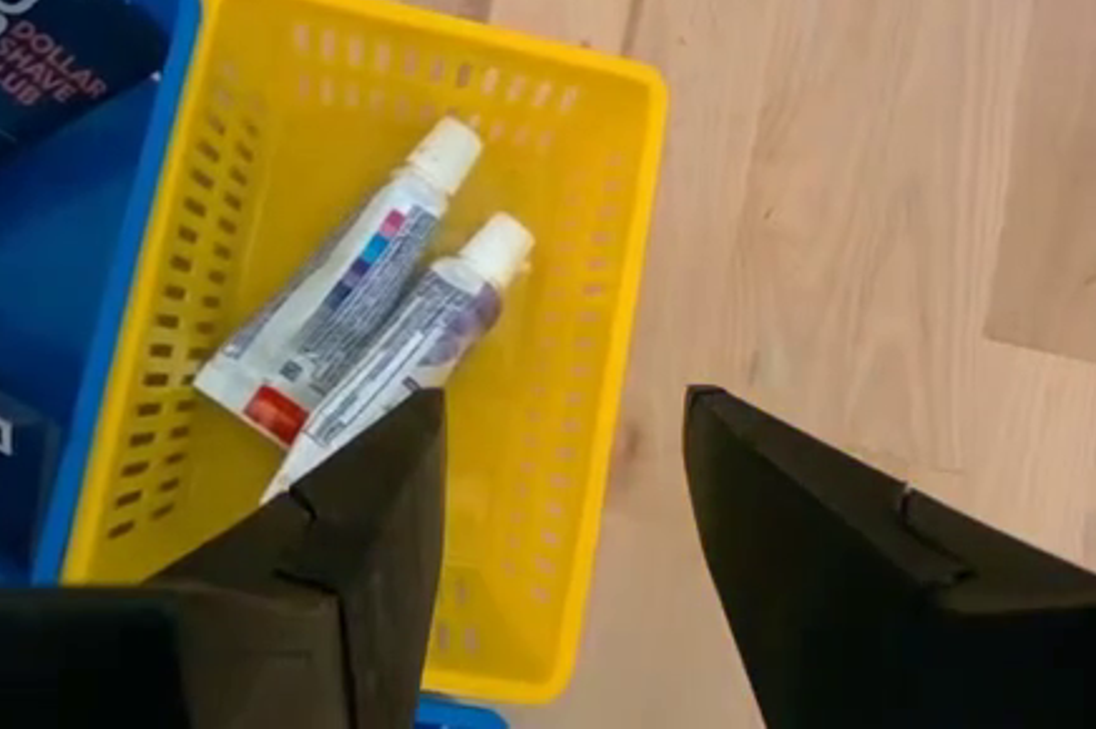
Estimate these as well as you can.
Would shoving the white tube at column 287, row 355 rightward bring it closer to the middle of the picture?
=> yes
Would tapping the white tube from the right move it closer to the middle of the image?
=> no
